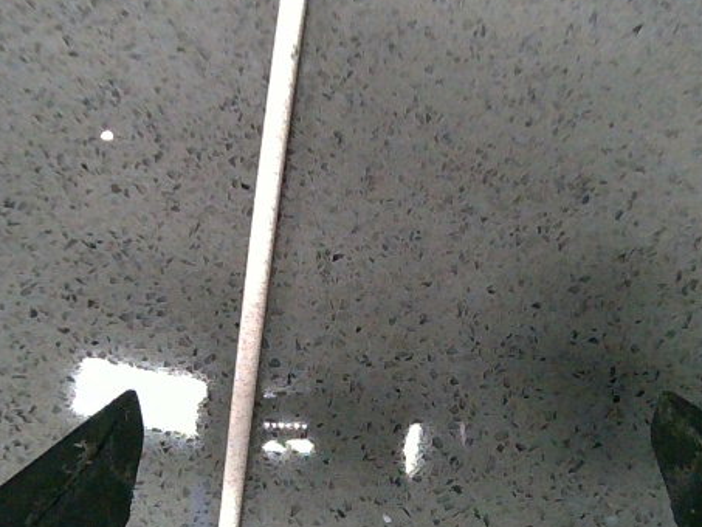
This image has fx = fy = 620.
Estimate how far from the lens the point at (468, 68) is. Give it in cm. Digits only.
18.2

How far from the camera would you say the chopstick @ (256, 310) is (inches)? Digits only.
6.8

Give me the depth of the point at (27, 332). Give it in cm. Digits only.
17.7

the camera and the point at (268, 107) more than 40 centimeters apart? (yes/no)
No

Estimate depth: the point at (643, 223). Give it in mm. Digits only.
180

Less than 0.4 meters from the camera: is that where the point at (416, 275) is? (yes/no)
Yes

